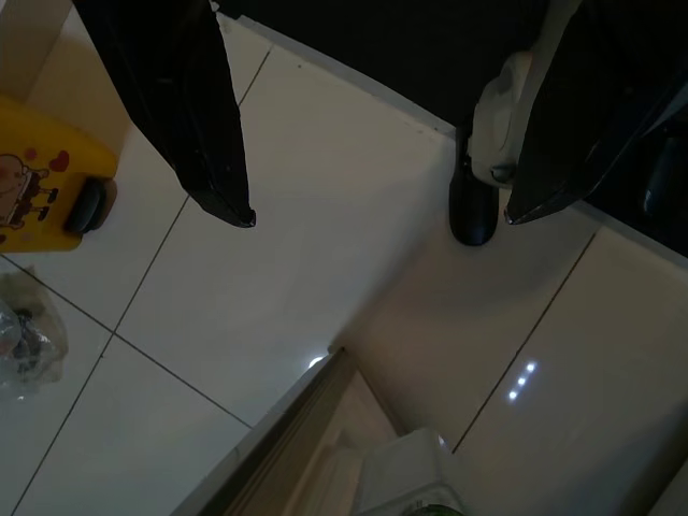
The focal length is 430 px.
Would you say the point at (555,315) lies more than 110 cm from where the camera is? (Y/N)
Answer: N.
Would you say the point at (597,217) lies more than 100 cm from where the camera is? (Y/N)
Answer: N.
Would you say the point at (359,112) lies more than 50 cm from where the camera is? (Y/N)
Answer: Y.
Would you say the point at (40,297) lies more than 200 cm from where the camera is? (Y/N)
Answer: N.
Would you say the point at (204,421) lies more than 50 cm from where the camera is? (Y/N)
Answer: Y.
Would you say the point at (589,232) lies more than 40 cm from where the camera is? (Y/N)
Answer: Y.
